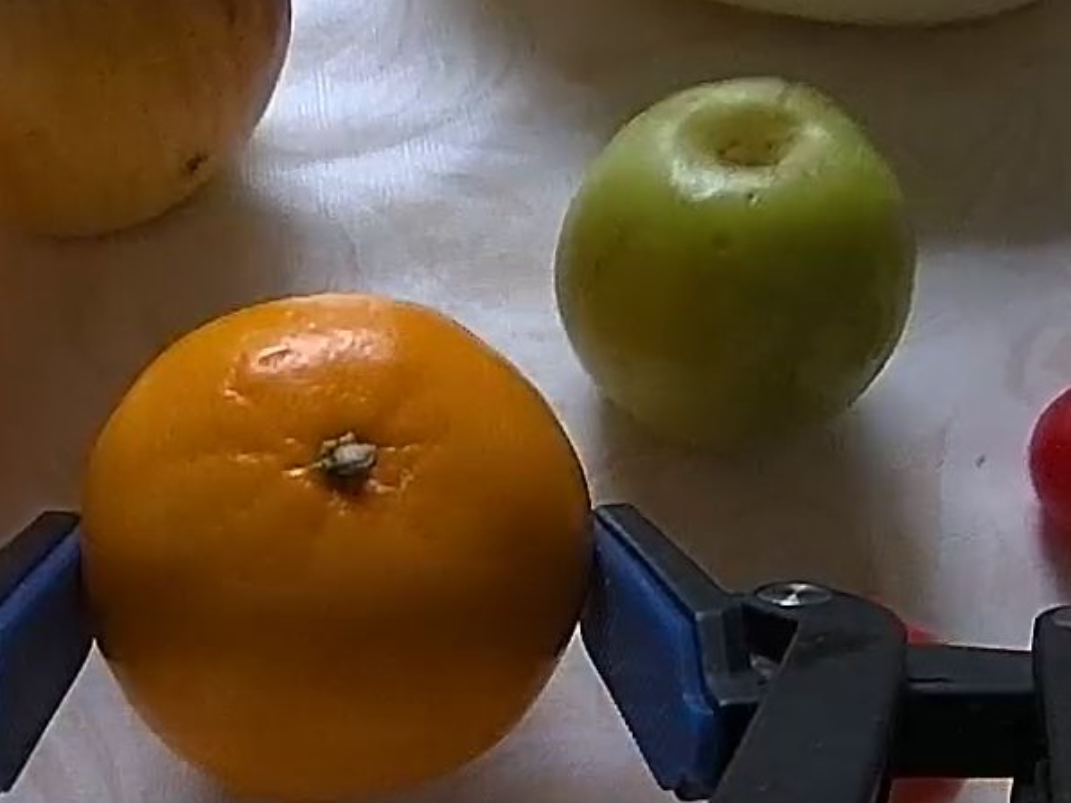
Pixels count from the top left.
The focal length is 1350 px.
Question: To tow the large orange @ [336, 543] toward the nearer side edge of the picture, do you pull it right?
A: no B: yes
Answer: A

Question: Suppose the large orange @ [336, 543] was accidentally set down in the yellow-brown apple's spot. To return it, should it go left or right in this view?
A: right B: left
Answer: A

Question: In standard image coordinates, where y grows downward, which of the large orange @ [336, 543] or the yellow-brown apple has the smaller y value?
A: the large orange B: the yellow-brown apple
Answer: B

Question: Moving the yellow-brown apple and the large orange @ [336, 543] only sideways so that one eclipses the other as seen from the camera, which gets eclipsed, the large orange @ [336, 543] or the yellow-brown apple?
A: the large orange B: the yellow-brown apple
Answer: B

Question: Which would a lidar pulse from the camera bounce back from sooner: the yellow-brown apple or the large orange @ [336, 543]?
A: the yellow-brown apple B: the large orange
Answer: B

Question: To move the yellow-brown apple farther from the middle of the picture, which way would it have to go, left or right?
A: right B: left
Answer: B

